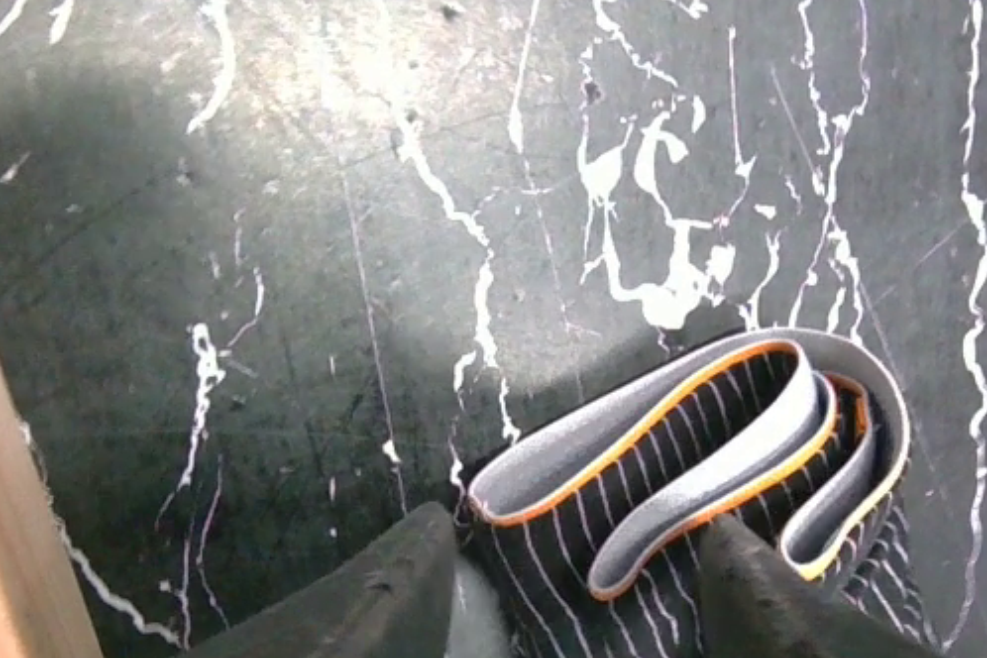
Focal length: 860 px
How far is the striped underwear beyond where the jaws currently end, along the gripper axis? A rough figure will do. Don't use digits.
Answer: Thirty millimetres.
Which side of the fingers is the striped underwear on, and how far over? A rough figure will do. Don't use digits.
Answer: Thirty-eight millimetres right.
